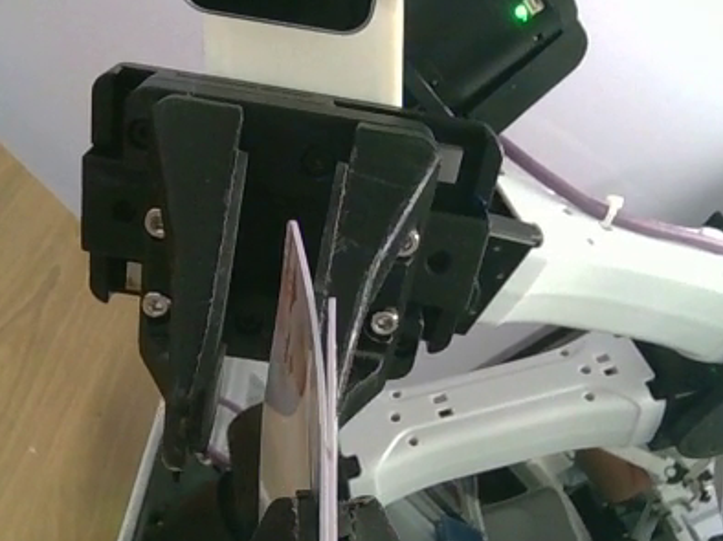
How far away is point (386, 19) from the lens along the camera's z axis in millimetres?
166

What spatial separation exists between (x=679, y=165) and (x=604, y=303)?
406 mm

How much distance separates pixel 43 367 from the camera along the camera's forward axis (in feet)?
1.559

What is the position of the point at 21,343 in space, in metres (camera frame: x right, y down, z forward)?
(-0.229, 0.049, 0.472)

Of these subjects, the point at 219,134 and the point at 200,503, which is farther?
the point at 200,503

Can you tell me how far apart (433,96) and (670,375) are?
27.1 cm

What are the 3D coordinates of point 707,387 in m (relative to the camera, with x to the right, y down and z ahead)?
(0.194, 0.066, 0.411)

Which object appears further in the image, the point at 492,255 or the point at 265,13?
the point at 492,255

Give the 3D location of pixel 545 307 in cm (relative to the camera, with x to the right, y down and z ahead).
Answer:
(8.4, 1.7, 33.3)

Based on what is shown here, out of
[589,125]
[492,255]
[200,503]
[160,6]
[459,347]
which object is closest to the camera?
[492,255]

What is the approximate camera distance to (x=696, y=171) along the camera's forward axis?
0.694 meters

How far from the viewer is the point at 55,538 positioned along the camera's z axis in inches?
15.99

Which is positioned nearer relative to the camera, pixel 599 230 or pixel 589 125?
pixel 599 230

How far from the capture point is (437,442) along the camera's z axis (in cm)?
41.1

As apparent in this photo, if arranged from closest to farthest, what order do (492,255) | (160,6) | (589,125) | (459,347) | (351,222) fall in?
(351,222)
(492,255)
(160,6)
(589,125)
(459,347)

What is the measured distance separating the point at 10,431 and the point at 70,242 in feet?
0.676

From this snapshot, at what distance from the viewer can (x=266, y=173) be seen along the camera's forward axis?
0.161m

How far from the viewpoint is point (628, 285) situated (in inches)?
13.46

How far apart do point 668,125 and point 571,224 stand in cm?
39.6

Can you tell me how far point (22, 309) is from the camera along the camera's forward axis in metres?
0.492

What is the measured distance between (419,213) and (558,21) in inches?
4.74

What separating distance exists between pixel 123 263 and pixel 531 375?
12.09 inches

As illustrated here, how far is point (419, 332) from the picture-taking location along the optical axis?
19.0cm
